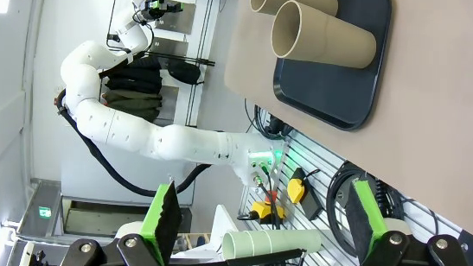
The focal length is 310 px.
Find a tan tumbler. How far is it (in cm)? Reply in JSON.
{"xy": [310, 35], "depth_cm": 41.7}
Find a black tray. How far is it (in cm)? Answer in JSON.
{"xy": [336, 94], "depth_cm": 57.0}
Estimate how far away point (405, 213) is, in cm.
54.5
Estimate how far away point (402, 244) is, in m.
0.09
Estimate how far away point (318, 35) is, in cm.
42.3
